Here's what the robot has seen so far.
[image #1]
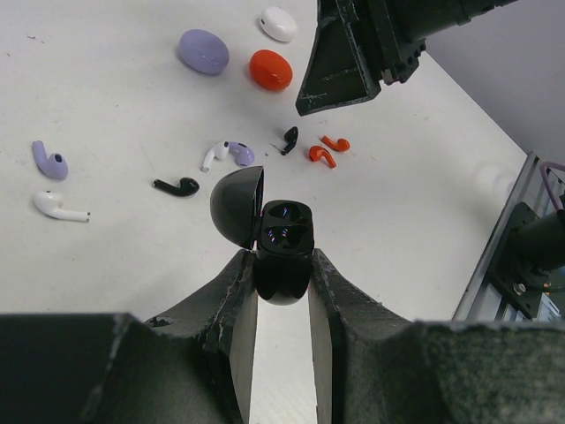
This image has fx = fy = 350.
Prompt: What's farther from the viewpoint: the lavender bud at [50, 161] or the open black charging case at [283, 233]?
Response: From the camera's viewpoint, the farther of the lavender bud at [50, 161] and the open black charging case at [283, 233] is the lavender bud.

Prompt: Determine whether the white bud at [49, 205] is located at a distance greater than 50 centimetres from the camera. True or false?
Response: false

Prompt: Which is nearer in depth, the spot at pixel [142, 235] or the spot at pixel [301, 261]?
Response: Measured from the camera, the closer of the spot at pixel [142, 235] and the spot at pixel [301, 261] is the spot at pixel [301, 261].

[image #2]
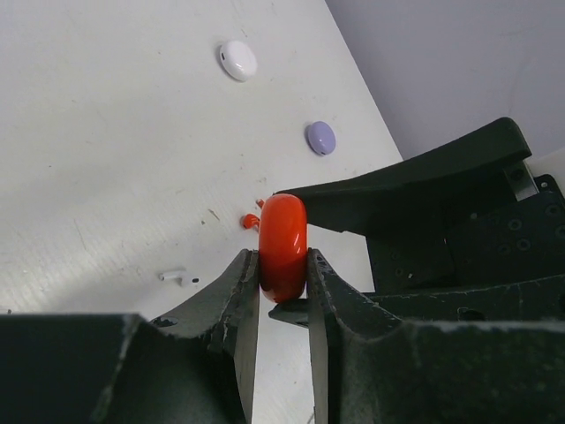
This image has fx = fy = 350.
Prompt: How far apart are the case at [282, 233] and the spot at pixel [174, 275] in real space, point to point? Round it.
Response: The distance of the case at [282, 233] from the spot at pixel [174, 275] is about 19 centimetres.

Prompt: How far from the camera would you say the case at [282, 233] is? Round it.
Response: The camera sees the case at [282, 233] at a depth of 14 centimetres.

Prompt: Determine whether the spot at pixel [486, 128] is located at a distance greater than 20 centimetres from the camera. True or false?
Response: false

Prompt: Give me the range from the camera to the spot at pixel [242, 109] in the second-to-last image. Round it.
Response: The photo places the spot at pixel [242, 109] in the second-to-last image at a depth of 34 centimetres.

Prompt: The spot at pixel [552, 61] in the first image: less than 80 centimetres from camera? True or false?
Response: true

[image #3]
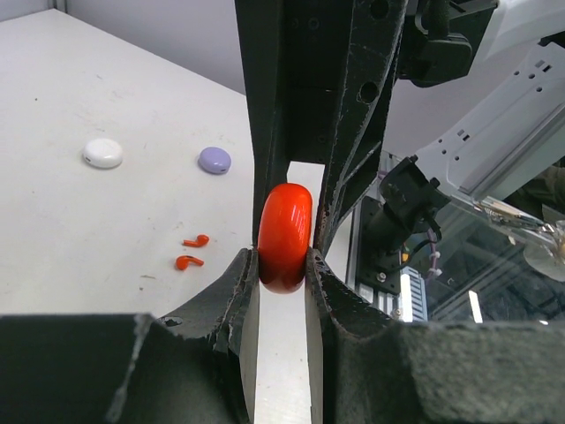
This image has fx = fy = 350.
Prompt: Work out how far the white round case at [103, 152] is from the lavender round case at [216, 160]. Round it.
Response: From the white round case at [103, 152] to the lavender round case at [216, 160] it is 16 centimetres.

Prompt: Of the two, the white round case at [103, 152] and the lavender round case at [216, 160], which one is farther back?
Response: When the white round case at [103, 152] and the lavender round case at [216, 160] are compared by camera distance, the farther is the lavender round case.

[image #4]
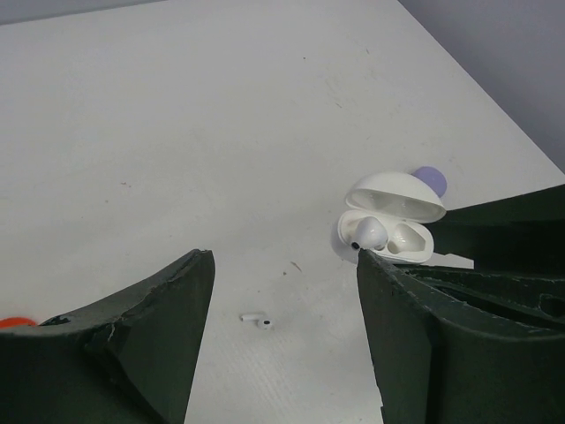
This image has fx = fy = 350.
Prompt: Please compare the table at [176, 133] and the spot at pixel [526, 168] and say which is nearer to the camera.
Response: In this photo, of the table at [176, 133] and the spot at pixel [526, 168], the one closer to the camera is the table at [176, 133].

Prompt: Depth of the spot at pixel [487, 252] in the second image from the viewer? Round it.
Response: The estimated depth of the spot at pixel [487, 252] in the second image from the camera is 16 centimetres.

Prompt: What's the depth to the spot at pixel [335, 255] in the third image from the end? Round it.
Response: The scene depth at the spot at pixel [335, 255] in the third image from the end is 46 centimetres.

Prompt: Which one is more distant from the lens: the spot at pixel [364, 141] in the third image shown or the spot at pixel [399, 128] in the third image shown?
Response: Between the spot at pixel [364, 141] in the third image shown and the spot at pixel [399, 128] in the third image shown, the object deeper in the scene is the spot at pixel [399, 128] in the third image shown.

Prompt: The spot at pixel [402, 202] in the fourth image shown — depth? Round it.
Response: Seen from the camera, the spot at pixel [402, 202] in the fourth image shown lies at a depth of 16 centimetres.

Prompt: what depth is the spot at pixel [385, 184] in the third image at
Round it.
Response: Measured from the camera, the spot at pixel [385, 184] in the third image is 49 centimetres away.

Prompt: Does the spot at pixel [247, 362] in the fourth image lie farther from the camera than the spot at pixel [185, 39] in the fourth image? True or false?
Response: false

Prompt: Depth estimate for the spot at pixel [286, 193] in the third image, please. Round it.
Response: Measured from the camera, the spot at pixel [286, 193] in the third image is 14 centimetres away.

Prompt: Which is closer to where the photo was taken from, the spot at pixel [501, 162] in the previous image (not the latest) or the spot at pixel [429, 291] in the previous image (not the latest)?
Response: Of the spot at pixel [501, 162] in the previous image (not the latest) and the spot at pixel [429, 291] in the previous image (not the latest), the camera is closer to the spot at pixel [429, 291] in the previous image (not the latest).

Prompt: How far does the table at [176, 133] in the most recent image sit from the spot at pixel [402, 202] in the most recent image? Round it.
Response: The distance of the spot at pixel [402, 202] in the most recent image from the table at [176, 133] in the most recent image is about 35 centimetres.

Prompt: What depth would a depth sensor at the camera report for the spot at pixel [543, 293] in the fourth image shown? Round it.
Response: The spot at pixel [543, 293] in the fourth image shown is at a depth of 14 centimetres.

